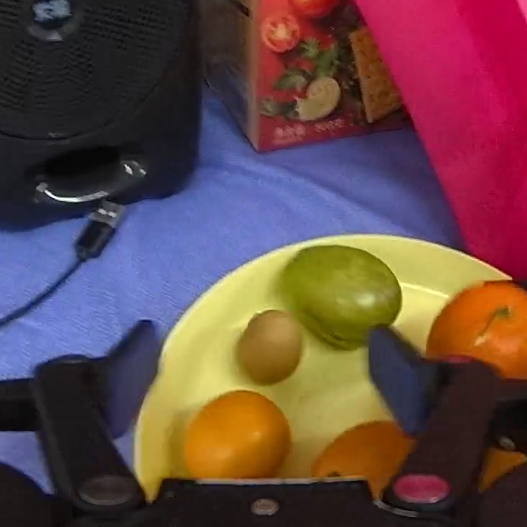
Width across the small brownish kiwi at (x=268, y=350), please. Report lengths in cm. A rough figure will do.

about 2 cm

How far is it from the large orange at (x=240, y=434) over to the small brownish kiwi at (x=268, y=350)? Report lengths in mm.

about 39 mm

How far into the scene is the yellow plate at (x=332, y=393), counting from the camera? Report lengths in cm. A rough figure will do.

about 19 cm

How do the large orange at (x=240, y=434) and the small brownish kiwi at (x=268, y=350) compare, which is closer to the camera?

the large orange

